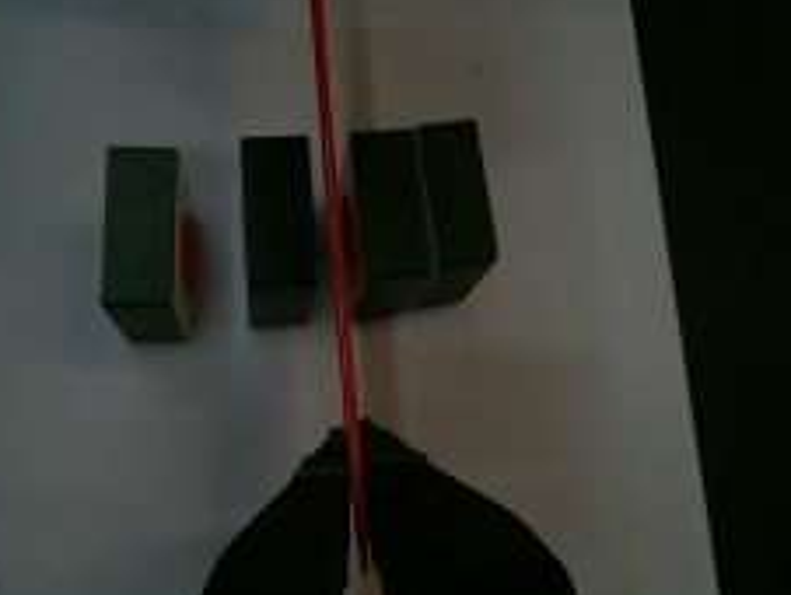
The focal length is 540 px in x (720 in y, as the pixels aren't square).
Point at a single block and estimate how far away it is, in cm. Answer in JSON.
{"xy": [274, 225], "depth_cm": 13.8}
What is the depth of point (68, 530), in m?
0.153
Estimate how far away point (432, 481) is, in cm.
10.4
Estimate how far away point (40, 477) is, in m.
0.154
